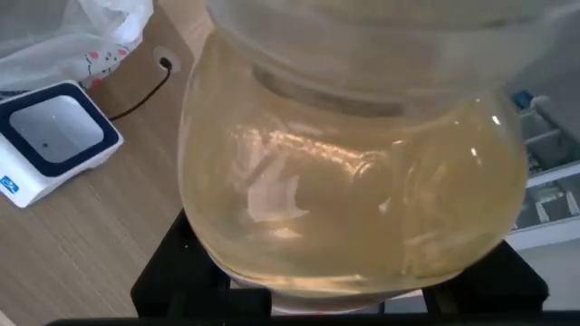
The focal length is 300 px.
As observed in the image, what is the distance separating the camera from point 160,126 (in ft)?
1.56

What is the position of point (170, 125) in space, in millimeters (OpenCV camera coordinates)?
(-195, -58, 495)

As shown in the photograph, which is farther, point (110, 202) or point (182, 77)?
point (182, 77)

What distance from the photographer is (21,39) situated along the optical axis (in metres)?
0.36

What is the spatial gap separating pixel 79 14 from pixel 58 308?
38.5 cm

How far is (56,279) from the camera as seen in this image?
0.30 metres

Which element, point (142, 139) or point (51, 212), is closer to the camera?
point (51, 212)

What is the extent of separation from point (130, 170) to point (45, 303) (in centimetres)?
17.6

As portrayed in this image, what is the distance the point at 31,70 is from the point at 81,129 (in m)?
0.07

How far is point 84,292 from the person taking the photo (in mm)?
316

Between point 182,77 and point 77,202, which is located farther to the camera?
point 182,77

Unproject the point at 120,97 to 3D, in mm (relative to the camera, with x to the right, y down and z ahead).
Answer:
(-249, -94, 438)

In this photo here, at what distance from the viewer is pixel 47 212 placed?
31.8cm

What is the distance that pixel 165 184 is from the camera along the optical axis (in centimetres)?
44.2

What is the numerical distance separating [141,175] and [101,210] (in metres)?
0.07

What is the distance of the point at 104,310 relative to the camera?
1.063ft

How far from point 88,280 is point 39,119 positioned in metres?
0.18

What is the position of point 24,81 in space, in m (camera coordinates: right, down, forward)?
(-0.276, -0.083, 0.309)

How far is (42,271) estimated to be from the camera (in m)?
0.30

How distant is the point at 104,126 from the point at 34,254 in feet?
0.49

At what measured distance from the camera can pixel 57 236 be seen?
317 mm
